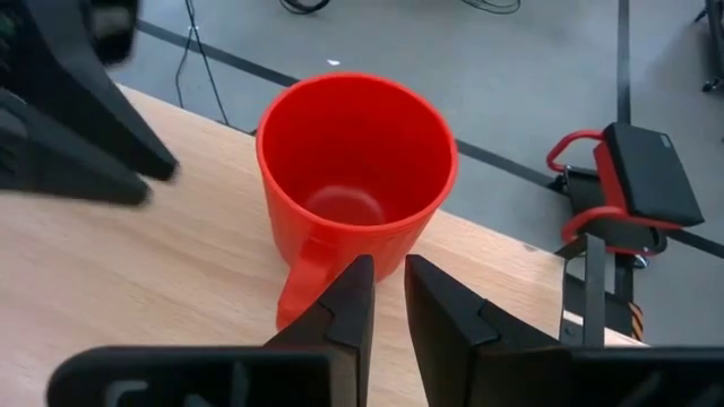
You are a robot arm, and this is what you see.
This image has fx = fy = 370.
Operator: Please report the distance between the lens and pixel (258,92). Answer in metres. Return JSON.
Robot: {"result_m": 1.65}
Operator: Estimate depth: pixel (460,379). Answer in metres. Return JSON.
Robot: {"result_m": 0.06}
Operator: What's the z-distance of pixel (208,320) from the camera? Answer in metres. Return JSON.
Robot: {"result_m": 0.20}
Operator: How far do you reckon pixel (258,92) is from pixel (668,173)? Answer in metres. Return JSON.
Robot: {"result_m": 1.60}
